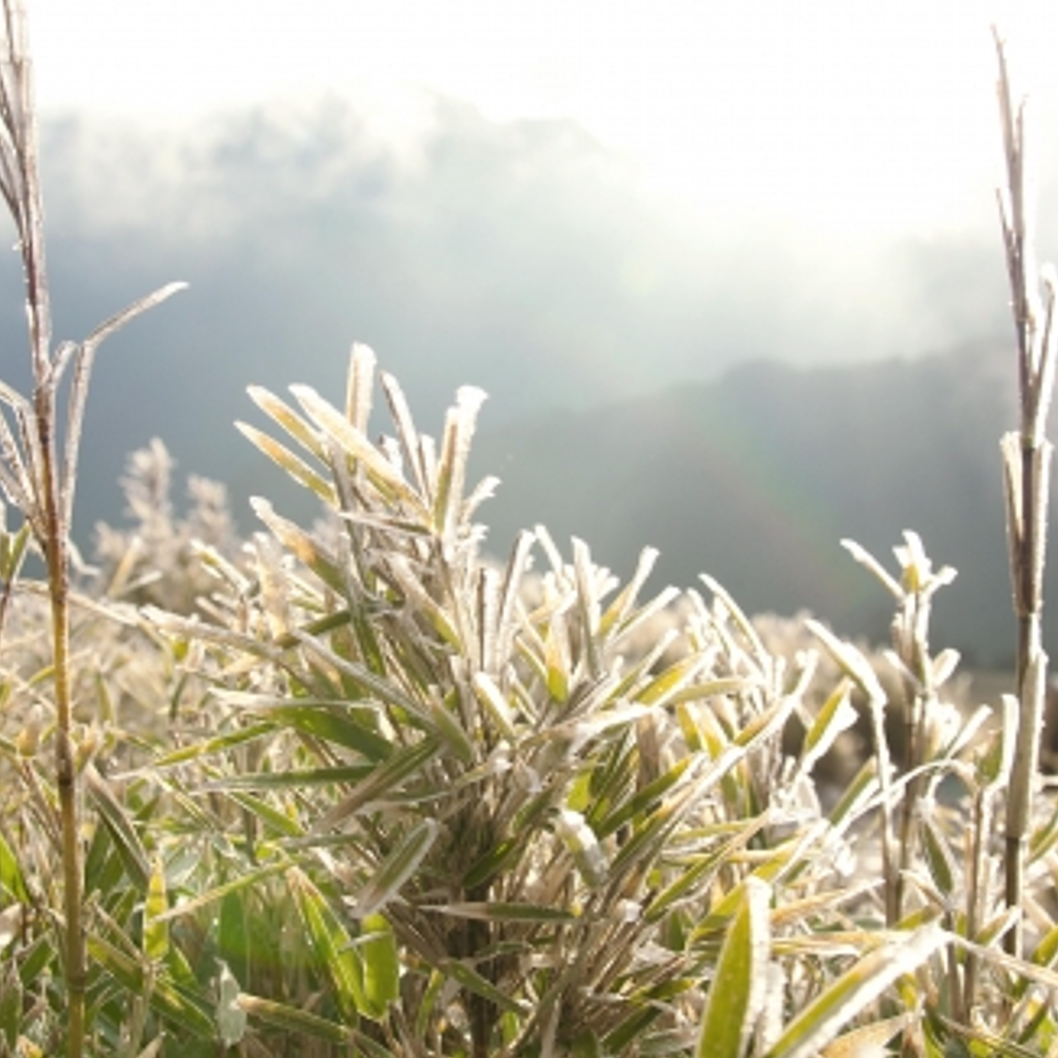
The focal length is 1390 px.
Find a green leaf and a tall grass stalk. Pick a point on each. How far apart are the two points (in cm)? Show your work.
Green leaf: pixel (504, 913), depth: about 59.4 cm
Tall grass stalk: pixel (1027, 468), depth: about 68.9 cm
Gap across the image: about 32.7 cm
Depth gap = 68.9 - 59.4 = 9.5 cm
Distance = sqrt(gap across the image^2 + depth gap^2) = sqrt(32.7^2 + 9.5^2) = 34.1 cm
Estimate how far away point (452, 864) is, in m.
0.632
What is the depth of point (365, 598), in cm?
62.4
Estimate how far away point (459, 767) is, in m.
0.620
